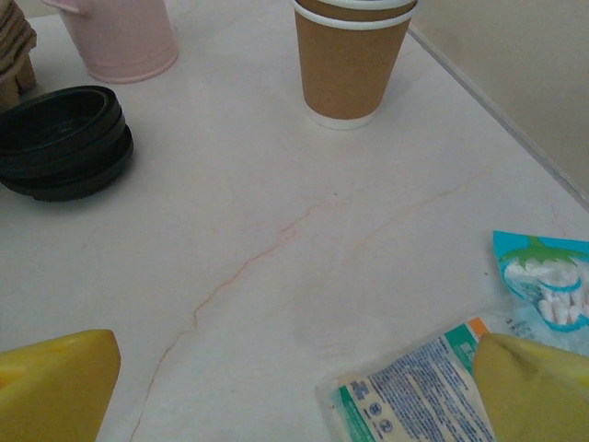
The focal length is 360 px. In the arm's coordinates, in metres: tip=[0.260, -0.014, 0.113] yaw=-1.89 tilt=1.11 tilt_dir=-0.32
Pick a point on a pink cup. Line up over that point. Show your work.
Pink cup: at (123, 37)
Going straight down, the gripper lands at: (296, 415)
Error right in the image: about -0.149 m
Error up in the image: about 0.282 m
Image right, in the arm's axes = (cos(yaw), sin(yaw)) = (cos(-1.89), sin(-1.89)) = (-0.314, -0.949)
Image up, in the arm's axes = (-sin(yaw), cos(yaw)) = (0.949, -0.314)
Move = error right * image right + error up * image up = -0.149 * (-0.314, -0.949) + 0.282 * (0.949, -0.314) = (0.314, 0.053) m
New position = tip + move = (0.260, -0.014) + (0.314, 0.053) = (0.574, 0.039) m
Distance to move = sqrt(0.314^2 + 0.053^2) = 0.318 m
Lined up before moving (within 0.02 m)? 0.318 >= 0.02, so no
